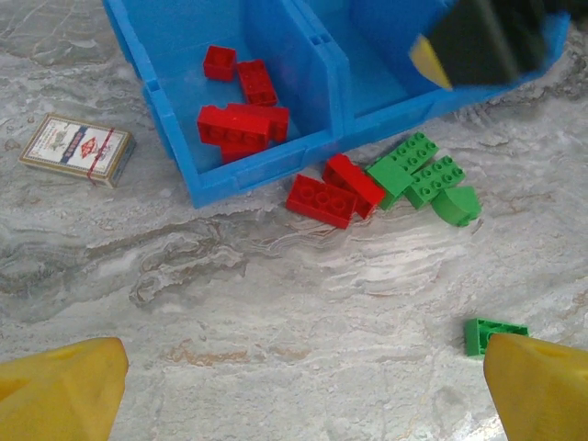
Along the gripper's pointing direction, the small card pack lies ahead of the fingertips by 27 centimeters.
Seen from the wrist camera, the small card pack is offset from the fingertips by 22 centimeters to the left.
